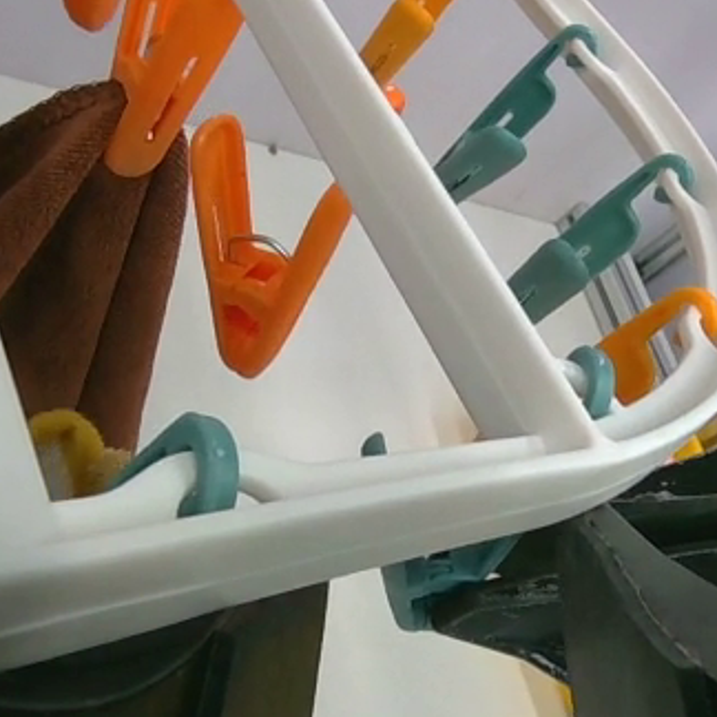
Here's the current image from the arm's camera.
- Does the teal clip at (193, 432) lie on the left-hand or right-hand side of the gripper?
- left
